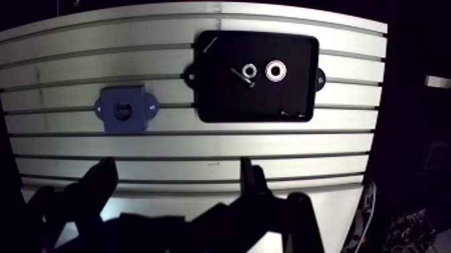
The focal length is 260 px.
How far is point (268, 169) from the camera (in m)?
0.491
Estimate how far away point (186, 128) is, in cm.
44.8
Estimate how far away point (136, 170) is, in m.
0.472
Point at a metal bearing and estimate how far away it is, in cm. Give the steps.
Location: (276, 68)
Edge pixels: (268, 63), (283, 78)
Apparent size = √((283 − 268)² + (78 − 63)²) = 21 px
Physical size ≈ 3.5 cm
Depth = focal length × physical size ÷ apparent size = 260 × 3.5 ÷ 21 = 43.3 cm
